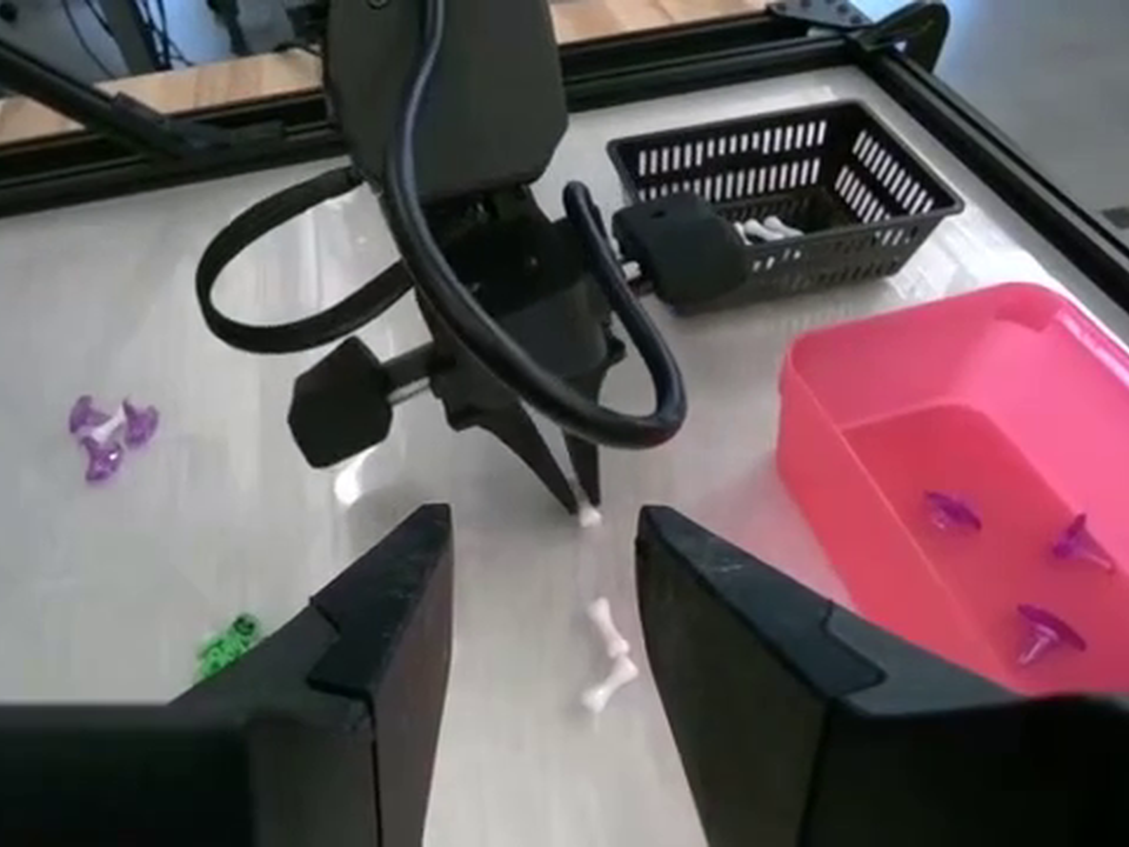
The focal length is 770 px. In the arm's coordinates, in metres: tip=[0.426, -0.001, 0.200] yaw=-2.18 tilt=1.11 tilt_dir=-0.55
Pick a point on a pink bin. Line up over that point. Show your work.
Pink bin: pixel (972, 398)
Going straight down, the gripper lands: below the picture
Error right in the picture ≈ 0.196 m
Error up in the picture ≈ 0.188 m
Picture right, in the arm's axes = (cos(yaw), sin(yaw)) = (cos(-2.18), sin(-2.18)) = (-0.572, -0.820)
Picture up, in the arm's axes = (-sin(yaw), cos(yaw)) = (0.820, -0.572)
Move = error right × picture right + error up × picture up = 0.196 × (-0.572, -0.820) + 0.188 × (0.820, -0.572) = (0.042, -0.268) m
New position = tip + move = (0.426, -0.001) + (0.042, -0.268) = (0.468, -0.269) m
Distance to move = √(0.042² + (-0.268)²) = 0.271 m
Already lined up (within 0.02 m)? 0.271 ≥ 0.02, so no
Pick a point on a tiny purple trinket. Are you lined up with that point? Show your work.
Tiny purple trinket: pixel (1050, 634)
Going straight down, the gripper lands: below the picture
Error right in the picture ≈ 0.183 m
Error up in the picture ≈ 0.075 m
Picture right, in the arm's axes = (cos(yaw), sin(yaw)) = (cos(-2.18), sin(-2.18)) = (-0.572, -0.820)
Picture up, in the arm's axes = (-sin(yaw), cos(yaw)) = (0.820, -0.572)
Move = error right × picture right + error up × picture up = 0.183 × (-0.572, -0.820) + 0.075 × (0.820, -0.572) = (-0.043, -0.193) m
New position = tip + move = (0.426, -0.001) + (-0.043, -0.193) = (0.383, -0.194) m
Distance to move = √((-0.043)² + (-0.193)²) = 0.198 m
Lined up (within 0.02 m)? 0.198 ≥ 0.02, so no
